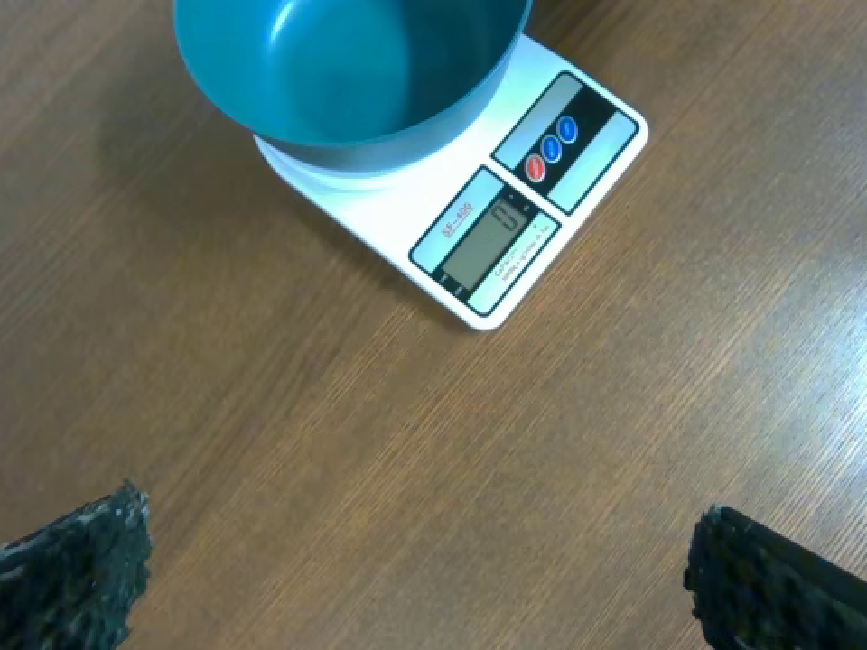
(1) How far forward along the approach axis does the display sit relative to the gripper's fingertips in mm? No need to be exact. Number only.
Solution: 243
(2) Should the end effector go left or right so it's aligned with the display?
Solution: right
